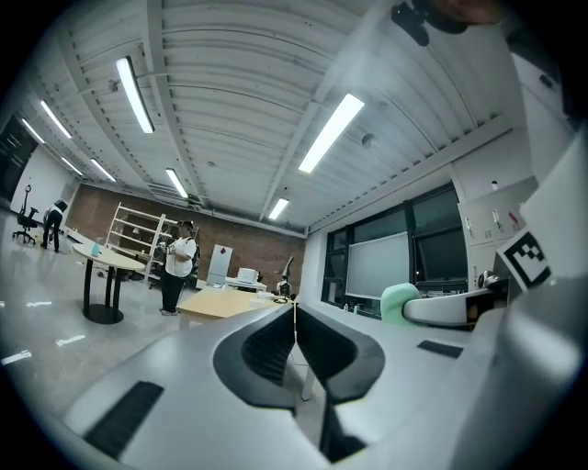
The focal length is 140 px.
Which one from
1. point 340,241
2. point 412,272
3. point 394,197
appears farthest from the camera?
point 340,241

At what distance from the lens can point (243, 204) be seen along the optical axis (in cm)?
415.7

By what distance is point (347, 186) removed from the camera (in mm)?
2677

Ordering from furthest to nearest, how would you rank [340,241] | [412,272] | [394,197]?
1. [340,241]
2. [394,197]
3. [412,272]

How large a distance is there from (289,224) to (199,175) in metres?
3.38

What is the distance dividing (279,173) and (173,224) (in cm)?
386.7

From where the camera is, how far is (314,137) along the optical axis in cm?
174.0

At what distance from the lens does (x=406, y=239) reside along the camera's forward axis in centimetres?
218.1

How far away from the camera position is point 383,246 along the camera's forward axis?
2634 millimetres

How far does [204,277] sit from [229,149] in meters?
3.87

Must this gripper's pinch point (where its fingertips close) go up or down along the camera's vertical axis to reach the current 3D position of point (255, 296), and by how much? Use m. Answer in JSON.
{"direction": "down", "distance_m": 0.656}

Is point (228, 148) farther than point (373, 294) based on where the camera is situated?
No

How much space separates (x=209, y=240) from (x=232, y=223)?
987mm

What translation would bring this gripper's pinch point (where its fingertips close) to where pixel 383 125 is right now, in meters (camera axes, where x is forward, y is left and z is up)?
(1.198, -1.128, 1.448)

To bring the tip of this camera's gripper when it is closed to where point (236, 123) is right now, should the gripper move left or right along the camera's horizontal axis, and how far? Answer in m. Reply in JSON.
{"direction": "left", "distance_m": 0.836}

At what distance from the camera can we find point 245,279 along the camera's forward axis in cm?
255.0

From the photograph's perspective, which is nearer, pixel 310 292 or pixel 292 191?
pixel 292 191

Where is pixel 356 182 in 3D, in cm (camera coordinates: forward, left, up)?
(249.6, -121.4, 103.4)

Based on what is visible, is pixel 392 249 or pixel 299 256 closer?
pixel 392 249

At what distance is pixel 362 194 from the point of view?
2.80 meters

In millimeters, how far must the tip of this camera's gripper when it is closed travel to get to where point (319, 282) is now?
4337

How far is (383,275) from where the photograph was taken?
2.48 metres

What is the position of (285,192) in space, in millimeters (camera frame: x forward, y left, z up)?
(3248, 208, 1025)

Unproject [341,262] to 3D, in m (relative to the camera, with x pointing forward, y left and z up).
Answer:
(3.792, -1.344, -0.775)

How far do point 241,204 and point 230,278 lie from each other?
8.126 feet

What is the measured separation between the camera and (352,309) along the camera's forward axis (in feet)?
9.79

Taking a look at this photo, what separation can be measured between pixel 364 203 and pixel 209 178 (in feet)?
12.21
